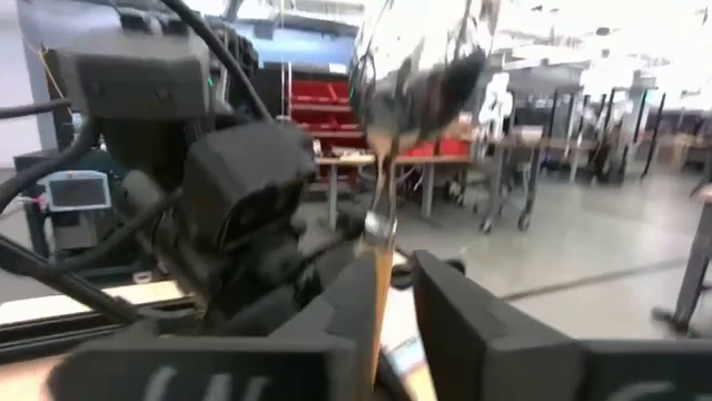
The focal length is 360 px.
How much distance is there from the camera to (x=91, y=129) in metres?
0.171

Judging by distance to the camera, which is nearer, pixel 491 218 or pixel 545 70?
pixel 491 218

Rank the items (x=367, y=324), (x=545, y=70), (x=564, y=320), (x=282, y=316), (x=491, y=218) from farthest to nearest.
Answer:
(x=545, y=70)
(x=491, y=218)
(x=564, y=320)
(x=282, y=316)
(x=367, y=324)

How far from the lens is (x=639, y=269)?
9.279ft

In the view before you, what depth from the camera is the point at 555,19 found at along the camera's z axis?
4.472 metres

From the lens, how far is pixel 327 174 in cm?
365.8

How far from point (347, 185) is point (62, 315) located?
3.411 metres

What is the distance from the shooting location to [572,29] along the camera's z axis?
14.837 feet

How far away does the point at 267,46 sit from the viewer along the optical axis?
4676 mm

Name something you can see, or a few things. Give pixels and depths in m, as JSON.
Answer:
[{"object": "silver bowl", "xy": [414, 67], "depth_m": 0.090}]

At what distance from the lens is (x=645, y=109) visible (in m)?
4.866

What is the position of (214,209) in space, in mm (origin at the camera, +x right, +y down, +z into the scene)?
(-64, 3, 161)

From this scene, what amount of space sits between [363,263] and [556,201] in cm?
541.6

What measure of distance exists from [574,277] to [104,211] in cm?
328.0

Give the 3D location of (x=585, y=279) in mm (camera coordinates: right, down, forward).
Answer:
(1688, 556, 2631)

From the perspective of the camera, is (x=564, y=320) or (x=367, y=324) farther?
(x=564, y=320)

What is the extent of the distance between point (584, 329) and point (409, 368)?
81.08 inches

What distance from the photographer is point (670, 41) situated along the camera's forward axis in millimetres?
4575
